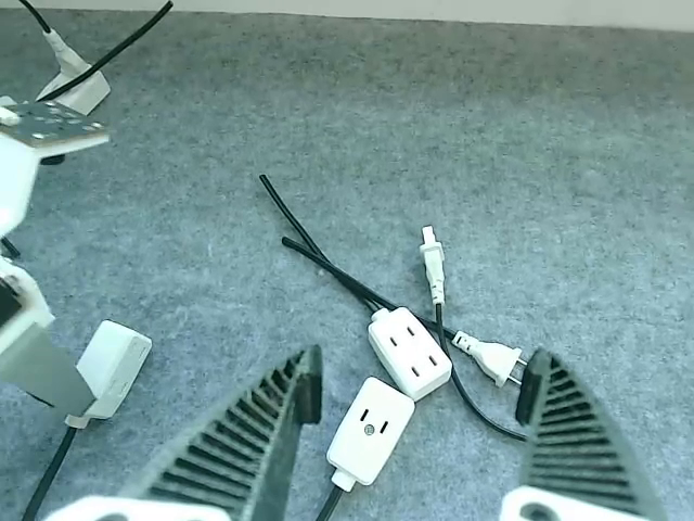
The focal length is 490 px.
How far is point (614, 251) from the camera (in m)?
0.331
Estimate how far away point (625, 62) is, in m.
0.425
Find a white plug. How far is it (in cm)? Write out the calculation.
Pixel: (376, 418)
Opposite edges: (339, 486), (393, 388)
Apparent span = √((393 − 339)² + (486 − 388)²) = 112 px
True span ≈ 5.4 cm
Depth = focal length × true span ÷ apparent span = 490 × 5.4 ÷ 112 = 23.6 cm
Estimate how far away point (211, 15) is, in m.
0.420
